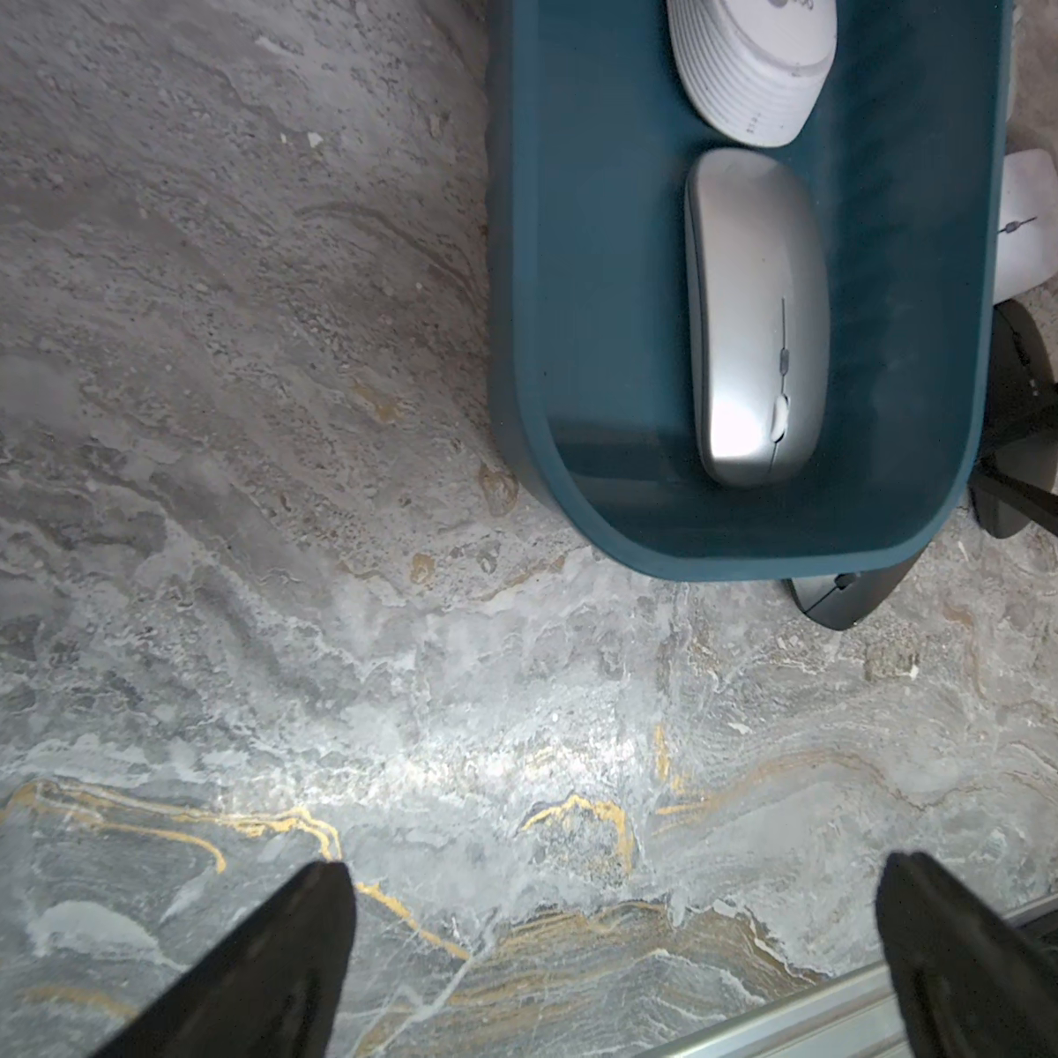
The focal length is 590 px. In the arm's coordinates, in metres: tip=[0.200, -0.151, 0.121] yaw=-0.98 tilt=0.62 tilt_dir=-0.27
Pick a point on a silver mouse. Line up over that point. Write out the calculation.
Silver mouse: at (751, 229)
Spot straight below the gripper: (457, 684)
Gap right in the image ~ 0.092 m
Gap up in the image ~ 0.138 m
Image right, in the arm's axes = (cos(yaw), sin(yaw)) = (cos(-0.98), sin(-0.98)) = (0.557, -0.830)
Image up, in the arm's axes = (-sin(yaw), cos(yaw)) = (0.830, 0.557)
Move = gap right * image right + gap up * image up = 0.092 * (0.557, -0.830) + 0.138 * (0.830, 0.557) = (0.166, 0.001) m
New position = tip + move = (0.200, -0.151) + (0.166, 0.001) = (0.366, -0.150) m
Length of the move = sqrt(0.166**2 + 0.001**2) = 0.166 m
Already lined up (within 0.02 m)? 0.166 >= 0.02, so no
